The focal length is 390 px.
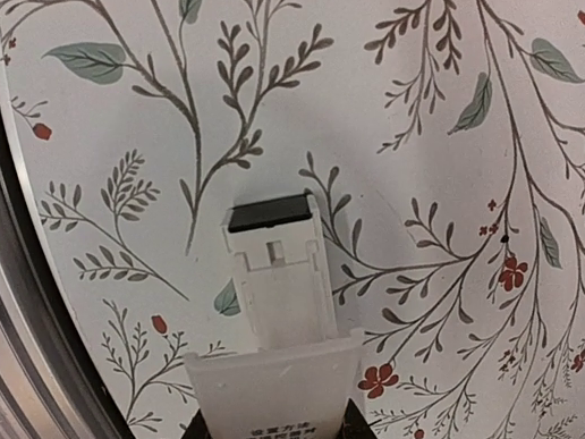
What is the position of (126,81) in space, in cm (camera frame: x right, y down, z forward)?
(-5.6, -4.7, 11.8)

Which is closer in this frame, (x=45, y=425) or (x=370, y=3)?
(x=370, y=3)

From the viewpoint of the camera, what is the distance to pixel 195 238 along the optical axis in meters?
0.134

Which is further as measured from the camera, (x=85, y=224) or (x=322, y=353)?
(x=85, y=224)

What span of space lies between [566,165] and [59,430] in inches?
10.82

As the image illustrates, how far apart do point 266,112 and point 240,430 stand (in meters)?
0.094

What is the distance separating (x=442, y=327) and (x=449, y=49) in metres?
0.109

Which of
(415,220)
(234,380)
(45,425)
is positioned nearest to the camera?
(234,380)

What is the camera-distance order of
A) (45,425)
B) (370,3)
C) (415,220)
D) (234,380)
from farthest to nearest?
(45,425)
(415,220)
(370,3)
(234,380)

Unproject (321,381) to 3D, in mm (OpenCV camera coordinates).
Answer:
(5, 29, 66)

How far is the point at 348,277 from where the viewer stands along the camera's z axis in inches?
5.56

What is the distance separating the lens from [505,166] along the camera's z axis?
132mm

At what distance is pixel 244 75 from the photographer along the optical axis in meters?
0.120

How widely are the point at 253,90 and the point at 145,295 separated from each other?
0.281 feet

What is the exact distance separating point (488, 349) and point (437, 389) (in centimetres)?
3.0

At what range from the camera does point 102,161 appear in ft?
0.409

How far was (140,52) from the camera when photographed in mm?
115

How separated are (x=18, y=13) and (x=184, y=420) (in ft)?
0.614

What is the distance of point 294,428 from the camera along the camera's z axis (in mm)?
72

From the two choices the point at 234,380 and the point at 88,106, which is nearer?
the point at 234,380

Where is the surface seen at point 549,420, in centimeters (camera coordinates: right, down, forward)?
(15.5, 11.9, 17.6)

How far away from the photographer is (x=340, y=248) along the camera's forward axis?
138 millimetres

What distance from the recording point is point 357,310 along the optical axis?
145mm
